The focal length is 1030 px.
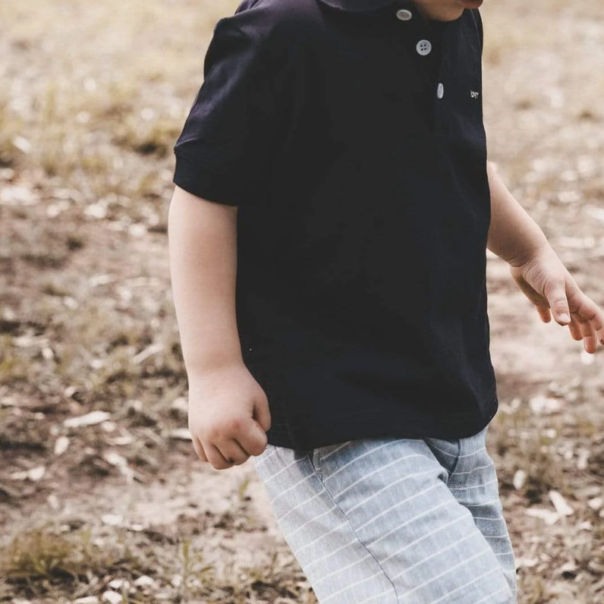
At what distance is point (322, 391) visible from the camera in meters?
1.38

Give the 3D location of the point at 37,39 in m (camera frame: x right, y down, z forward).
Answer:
(-1.66, -1.64, 6.33)

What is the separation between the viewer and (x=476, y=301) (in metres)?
1.54

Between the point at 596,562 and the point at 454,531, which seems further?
the point at 596,562

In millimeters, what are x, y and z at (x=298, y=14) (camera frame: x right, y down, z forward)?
(-4, -379, 1342)

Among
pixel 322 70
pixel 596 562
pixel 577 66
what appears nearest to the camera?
pixel 322 70

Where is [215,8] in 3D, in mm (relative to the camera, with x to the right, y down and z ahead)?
(-649, -2193, 7589)

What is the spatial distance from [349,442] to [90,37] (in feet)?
18.6

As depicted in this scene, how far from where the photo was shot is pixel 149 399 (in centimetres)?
306

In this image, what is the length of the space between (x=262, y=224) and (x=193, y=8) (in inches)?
259

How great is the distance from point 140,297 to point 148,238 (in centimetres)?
59

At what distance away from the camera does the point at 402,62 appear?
4.55 feet

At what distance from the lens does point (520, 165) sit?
531cm

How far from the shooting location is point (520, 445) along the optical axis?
2844mm

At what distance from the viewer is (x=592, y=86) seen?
672 cm

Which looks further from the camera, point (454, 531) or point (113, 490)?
point (113, 490)

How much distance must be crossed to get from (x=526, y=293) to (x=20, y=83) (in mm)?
4333

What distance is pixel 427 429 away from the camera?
1423 mm

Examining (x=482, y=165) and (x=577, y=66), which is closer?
(x=482, y=165)

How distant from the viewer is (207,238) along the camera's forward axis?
1.37 m

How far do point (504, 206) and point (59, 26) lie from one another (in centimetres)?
548

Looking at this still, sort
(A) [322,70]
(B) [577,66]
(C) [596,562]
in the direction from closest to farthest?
(A) [322,70] → (C) [596,562] → (B) [577,66]

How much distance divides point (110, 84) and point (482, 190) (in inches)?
169
